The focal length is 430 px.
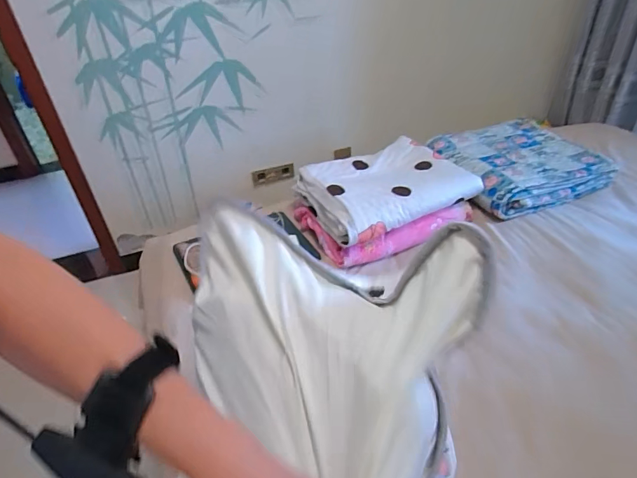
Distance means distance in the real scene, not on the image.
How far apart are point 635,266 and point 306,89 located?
136.3 centimetres

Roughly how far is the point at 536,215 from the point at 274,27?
3.797 ft

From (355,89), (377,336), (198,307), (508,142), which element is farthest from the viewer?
(355,89)

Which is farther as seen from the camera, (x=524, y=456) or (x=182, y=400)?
(x=524, y=456)

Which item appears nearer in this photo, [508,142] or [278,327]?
[278,327]

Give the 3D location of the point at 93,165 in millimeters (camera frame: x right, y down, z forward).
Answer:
(-917, -299, 1747)

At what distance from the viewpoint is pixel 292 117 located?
1.92m

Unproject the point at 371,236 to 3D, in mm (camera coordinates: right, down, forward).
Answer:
(132, -7, 1067)

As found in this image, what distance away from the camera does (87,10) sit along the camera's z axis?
142.4cm

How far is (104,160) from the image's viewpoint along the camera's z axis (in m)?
1.74

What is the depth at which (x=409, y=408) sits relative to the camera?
1.127 feet

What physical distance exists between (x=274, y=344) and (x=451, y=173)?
950 millimetres

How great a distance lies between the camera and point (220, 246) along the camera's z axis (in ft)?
1.82

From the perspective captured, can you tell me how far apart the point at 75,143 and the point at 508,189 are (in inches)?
62.33

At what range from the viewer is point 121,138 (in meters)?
1.70

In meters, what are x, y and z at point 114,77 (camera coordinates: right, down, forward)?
(-0.739, -0.583, 1.553)

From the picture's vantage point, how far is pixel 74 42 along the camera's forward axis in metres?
1.47

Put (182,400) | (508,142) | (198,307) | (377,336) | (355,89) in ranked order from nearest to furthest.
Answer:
(182,400) < (377,336) < (198,307) < (508,142) < (355,89)

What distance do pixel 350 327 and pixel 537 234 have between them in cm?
93.3

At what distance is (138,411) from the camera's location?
26.0cm

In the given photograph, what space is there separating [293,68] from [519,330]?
134.4 cm

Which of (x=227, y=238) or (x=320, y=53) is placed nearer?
(x=227, y=238)

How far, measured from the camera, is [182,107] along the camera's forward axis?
5.483 feet
